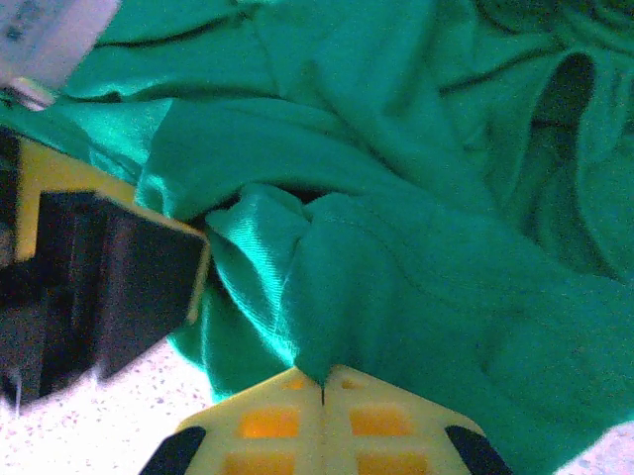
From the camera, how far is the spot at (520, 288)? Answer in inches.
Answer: about 5.0 inches
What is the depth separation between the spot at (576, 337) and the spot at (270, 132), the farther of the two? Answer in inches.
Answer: about 1.8 inches
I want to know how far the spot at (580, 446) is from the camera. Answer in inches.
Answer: about 4.3 inches
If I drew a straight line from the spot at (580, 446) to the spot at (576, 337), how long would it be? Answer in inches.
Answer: about 1.2 inches
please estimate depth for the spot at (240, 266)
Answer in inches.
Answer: about 4.9 inches
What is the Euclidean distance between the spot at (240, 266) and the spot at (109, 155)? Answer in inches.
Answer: about 4.9 inches
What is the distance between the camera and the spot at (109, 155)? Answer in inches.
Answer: about 7.9 inches
